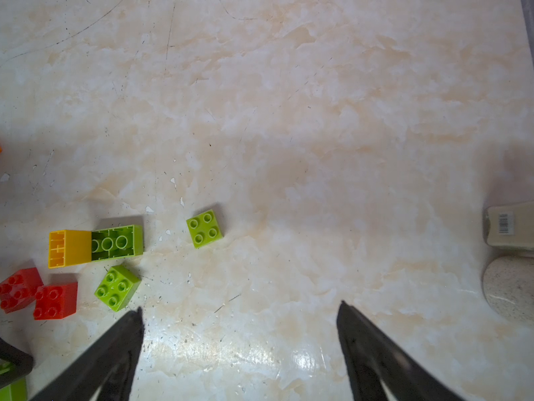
### how much to nudge the hand left or right for the green square brick located at (x=114, y=291)
[cm] Digits only. Use signs: + is left.
+13.6

### Determine the axial distance between the fingertips and the green square brick located at (x=114, y=291). [cm] Digits only.
10.8

